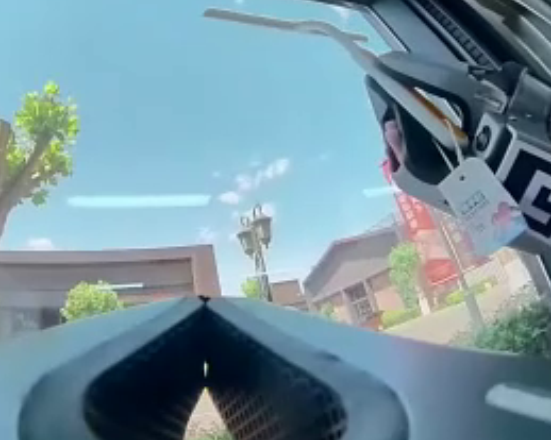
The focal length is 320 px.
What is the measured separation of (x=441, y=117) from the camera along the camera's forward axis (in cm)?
22.7

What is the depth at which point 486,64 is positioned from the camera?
36.6 centimetres

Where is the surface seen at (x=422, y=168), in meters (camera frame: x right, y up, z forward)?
(0.108, 0.034, 0.232)

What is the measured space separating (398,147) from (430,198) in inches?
1.84

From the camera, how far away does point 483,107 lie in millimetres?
214

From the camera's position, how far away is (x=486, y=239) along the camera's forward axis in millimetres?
193

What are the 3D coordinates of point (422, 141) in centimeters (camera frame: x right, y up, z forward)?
(11.3, 5.5, 23.8)

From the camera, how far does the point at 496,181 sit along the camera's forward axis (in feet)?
0.599

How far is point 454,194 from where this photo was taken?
20.5 centimetres

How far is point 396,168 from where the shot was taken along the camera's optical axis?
0.793 ft

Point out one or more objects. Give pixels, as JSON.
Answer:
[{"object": "squeegee", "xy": [296, 26]}]

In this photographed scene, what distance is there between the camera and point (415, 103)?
0.233 m
